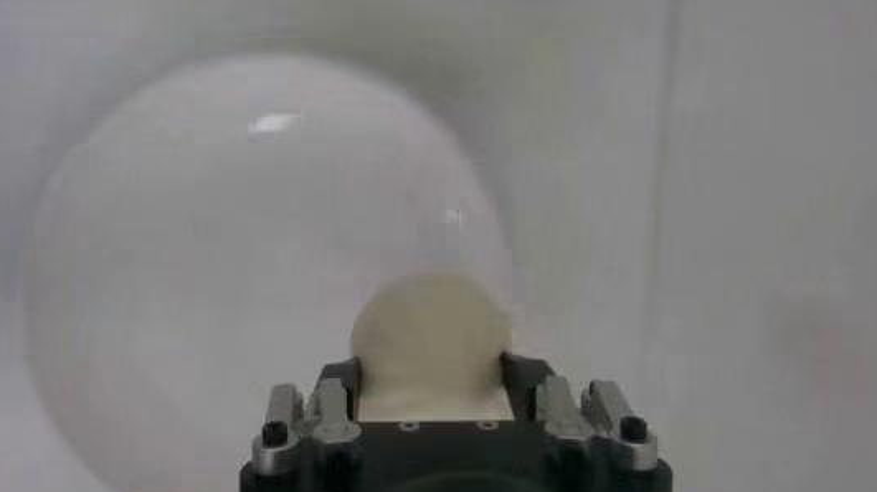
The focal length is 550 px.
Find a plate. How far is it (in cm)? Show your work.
Pixel: (210, 281)
Endpoints: (53, 418), (429, 114)
Size in the image = sqrt((429 - 53)^2 + (418 - 114)^2) = 484 px
Physical size ≈ 30.2 cm
Depth = focal length * physical size / size in the image = 550 * 30.2 / 484 = 34.3 cm
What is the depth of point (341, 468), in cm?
14.5
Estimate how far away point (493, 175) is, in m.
0.432
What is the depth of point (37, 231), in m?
0.306
